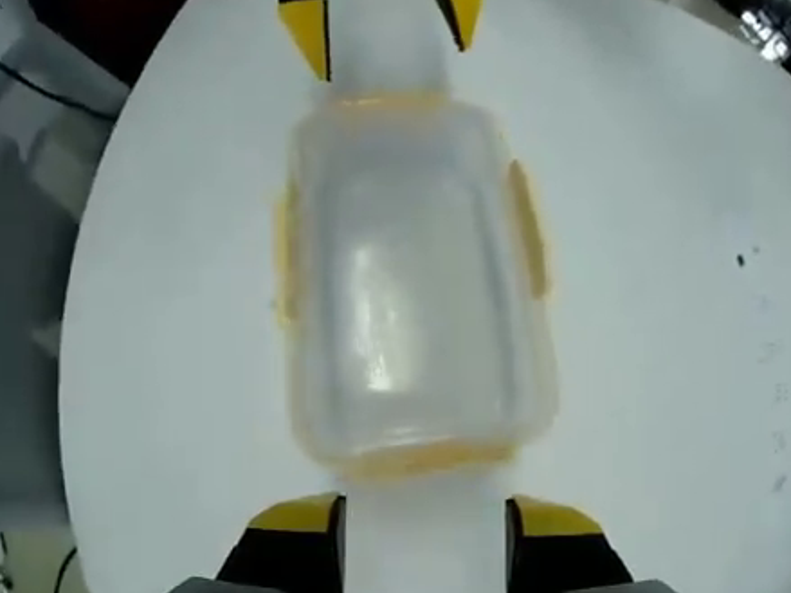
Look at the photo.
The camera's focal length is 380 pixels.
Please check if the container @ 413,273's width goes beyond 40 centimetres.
no
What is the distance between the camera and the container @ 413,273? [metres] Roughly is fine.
around 0.23 metres
